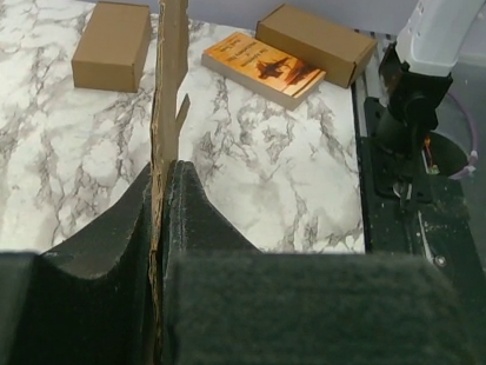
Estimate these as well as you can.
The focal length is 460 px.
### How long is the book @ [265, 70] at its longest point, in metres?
0.180 m

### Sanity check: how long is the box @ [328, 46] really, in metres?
0.187 m

